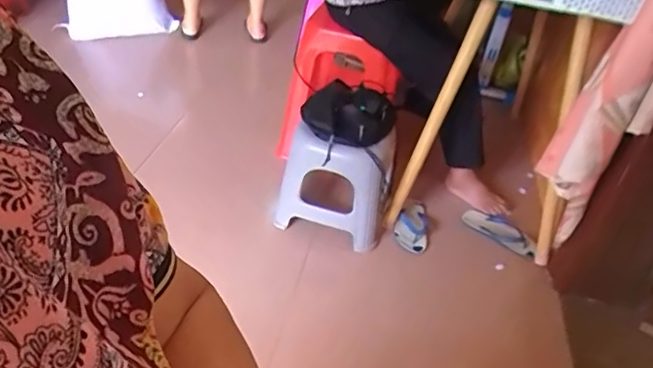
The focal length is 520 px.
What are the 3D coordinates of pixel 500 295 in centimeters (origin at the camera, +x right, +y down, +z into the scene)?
(50.9, 32.8, 152.2)

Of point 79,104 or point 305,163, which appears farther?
point 305,163

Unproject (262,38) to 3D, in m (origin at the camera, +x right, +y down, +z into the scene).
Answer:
(-0.291, -0.667, 2.379)

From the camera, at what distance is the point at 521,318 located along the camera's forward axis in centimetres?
146.6

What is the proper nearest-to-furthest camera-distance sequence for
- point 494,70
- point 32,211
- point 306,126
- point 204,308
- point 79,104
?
point 32,211 → point 79,104 → point 204,308 → point 306,126 → point 494,70

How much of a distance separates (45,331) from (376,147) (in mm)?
1215

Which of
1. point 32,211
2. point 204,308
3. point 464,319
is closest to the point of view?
point 32,211

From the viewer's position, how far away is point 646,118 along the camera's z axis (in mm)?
1137

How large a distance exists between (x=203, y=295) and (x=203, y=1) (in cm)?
229.4

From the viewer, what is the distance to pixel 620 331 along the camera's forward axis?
4.679 feet

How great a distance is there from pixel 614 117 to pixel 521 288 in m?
0.563

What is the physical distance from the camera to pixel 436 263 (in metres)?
1.612

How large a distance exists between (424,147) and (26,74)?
136.5 cm

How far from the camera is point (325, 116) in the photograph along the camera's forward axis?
1380 millimetres

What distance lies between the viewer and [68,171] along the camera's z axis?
9.34 inches

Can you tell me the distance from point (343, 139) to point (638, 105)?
67.3 centimetres

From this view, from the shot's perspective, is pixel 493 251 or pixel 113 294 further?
pixel 493 251

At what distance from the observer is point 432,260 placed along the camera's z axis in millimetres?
1622

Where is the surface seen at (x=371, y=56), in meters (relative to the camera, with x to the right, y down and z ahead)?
(0.124, -0.355, 1.446)

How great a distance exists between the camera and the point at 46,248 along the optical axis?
0.215 meters

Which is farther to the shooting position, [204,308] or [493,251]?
[493,251]

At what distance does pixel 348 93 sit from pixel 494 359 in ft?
2.760

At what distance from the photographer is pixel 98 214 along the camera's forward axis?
245mm
